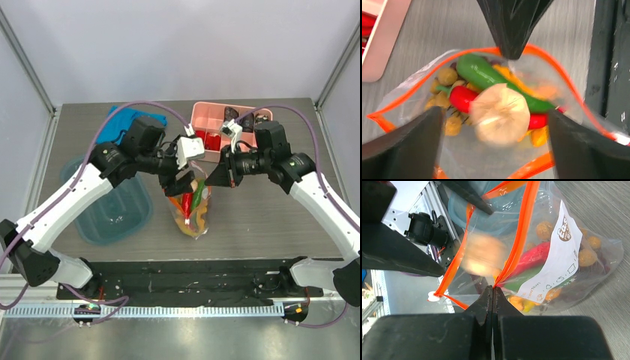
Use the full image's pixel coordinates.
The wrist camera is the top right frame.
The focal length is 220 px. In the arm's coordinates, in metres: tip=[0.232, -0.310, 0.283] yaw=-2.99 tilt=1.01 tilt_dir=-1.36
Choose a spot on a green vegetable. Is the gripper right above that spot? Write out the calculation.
Green vegetable: pixel (478, 73)
Where the gripper would land: (507, 113)
Error right in the image ≈ -0.020 m
Error up in the image ≈ 0.035 m
Image right, in the arm's axes = (cos(yaw), sin(yaw)) = (cos(-2.99), sin(-2.99)) = (-0.989, -0.151)
Image up, in the arm's axes = (-sin(yaw), cos(yaw)) = (0.151, -0.989)
Move = error right · image right + error up · image up = -0.020 · (-0.989, -0.151) + 0.035 · (0.151, -0.989) = (0.025, -0.032) m
New position = tip + move = (0.232, -0.310) + (0.025, -0.032) = (0.257, -0.342) m
Length of the move = √(0.025² + (-0.032)²) = 0.041 m
Lined up (within 0.02 m)? 0.041 ≥ 0.02, so no
